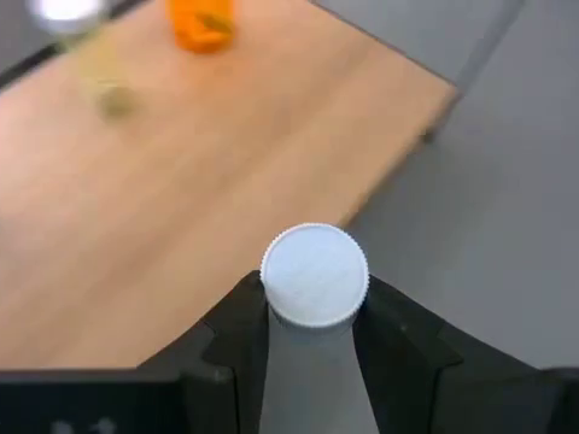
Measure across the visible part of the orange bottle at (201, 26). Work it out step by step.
Physical size: about 3.6 cm
Opposite edges: (173, 26), (234, 26)
Apparent size = 234 - 173 = 61 px
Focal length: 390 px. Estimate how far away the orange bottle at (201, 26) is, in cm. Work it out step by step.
Depth = focal length * physical size / apparent size = 390 * 3.6 / 61 = 23.0 cm
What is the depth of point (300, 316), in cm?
8.6
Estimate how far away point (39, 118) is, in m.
0.203
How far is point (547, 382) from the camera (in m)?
0.038
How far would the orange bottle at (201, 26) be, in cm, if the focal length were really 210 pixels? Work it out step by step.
Depth = focal length * physical size / apparent size = 210 * 3.6 / 61 = 12.4 cm
